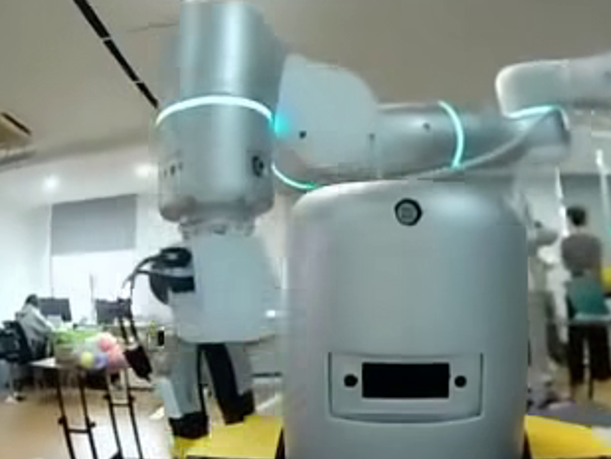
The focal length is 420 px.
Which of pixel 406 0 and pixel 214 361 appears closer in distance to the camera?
pixel 214 361

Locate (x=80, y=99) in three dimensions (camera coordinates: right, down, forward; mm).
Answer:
(-1930, -1039, 3008)

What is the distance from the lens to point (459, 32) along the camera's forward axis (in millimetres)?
2480

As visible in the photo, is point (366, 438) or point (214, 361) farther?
point (214, 361)

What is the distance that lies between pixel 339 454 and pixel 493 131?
1.767ft

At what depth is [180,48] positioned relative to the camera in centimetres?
31.5

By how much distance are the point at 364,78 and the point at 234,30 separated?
3045 mm

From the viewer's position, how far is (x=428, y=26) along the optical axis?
8.024 feet

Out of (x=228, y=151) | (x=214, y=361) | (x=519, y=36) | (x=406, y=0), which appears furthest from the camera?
(x=519, y=36)

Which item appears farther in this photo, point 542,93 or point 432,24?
point 432,24

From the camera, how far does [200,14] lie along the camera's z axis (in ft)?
1.03

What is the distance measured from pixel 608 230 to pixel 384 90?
9.410ft

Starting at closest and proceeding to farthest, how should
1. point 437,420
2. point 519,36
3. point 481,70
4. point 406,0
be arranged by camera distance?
point 437,420 → point 406,0 → point 519,36 → point 481,70

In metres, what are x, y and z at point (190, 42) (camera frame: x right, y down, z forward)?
(-0.101, -0.149, 0.311)

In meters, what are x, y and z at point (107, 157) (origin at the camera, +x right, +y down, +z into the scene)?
(-2.249, -0.785, 4.277)

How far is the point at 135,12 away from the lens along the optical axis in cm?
213.9

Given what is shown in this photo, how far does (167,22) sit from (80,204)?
3577 mm

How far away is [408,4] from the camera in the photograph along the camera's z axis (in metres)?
2.23

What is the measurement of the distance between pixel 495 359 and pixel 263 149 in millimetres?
275

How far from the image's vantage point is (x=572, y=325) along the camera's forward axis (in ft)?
6.57

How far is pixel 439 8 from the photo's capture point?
224.6 centimetres

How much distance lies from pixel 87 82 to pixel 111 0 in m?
0.97

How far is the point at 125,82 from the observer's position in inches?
114.19
